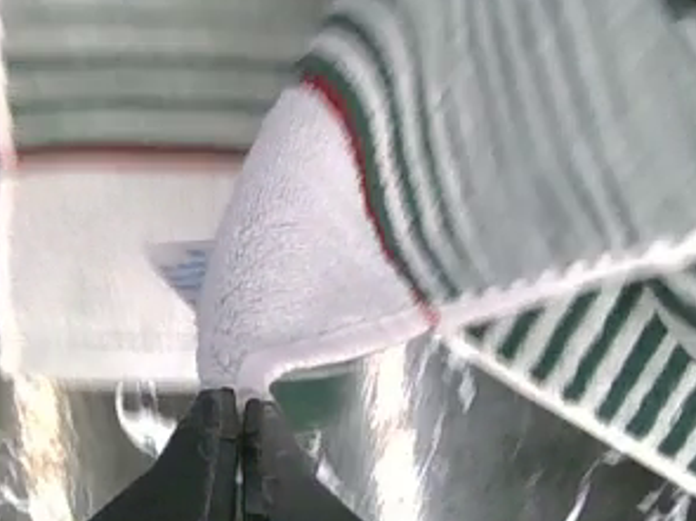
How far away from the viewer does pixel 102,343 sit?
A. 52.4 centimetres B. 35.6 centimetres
B. 35.6 centimetres

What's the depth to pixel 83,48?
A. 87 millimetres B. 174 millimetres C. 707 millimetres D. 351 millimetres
D. 351 millimetres

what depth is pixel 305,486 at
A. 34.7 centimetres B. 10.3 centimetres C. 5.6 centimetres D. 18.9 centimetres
B. 10.3 centimetres

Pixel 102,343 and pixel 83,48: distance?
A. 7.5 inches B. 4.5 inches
B. 4.5 inches

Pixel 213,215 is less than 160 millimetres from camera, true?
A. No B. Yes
A. No

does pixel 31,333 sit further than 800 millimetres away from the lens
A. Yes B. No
B. No

